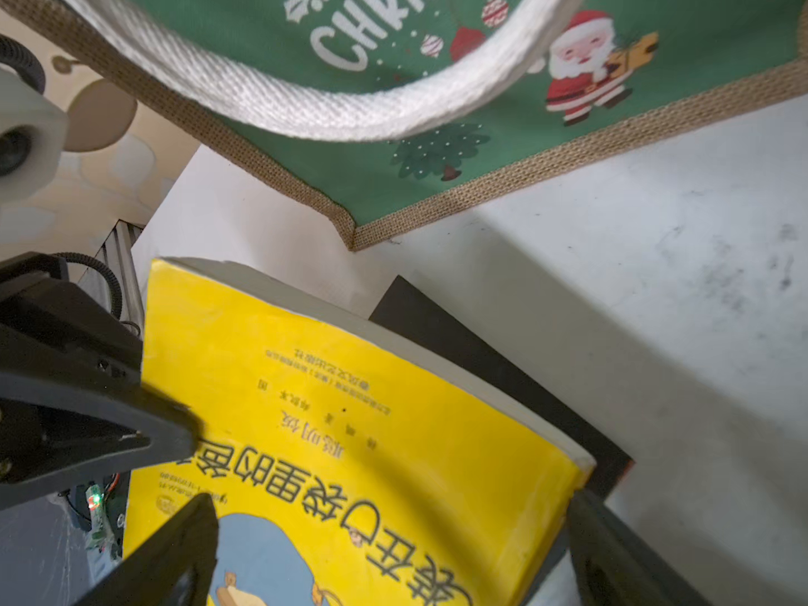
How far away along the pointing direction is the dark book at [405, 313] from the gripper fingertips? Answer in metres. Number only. 0.134
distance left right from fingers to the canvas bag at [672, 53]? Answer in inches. right by 4.8
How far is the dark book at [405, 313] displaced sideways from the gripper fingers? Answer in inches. right by 0.5
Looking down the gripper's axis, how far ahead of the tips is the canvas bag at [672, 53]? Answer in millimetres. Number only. 125
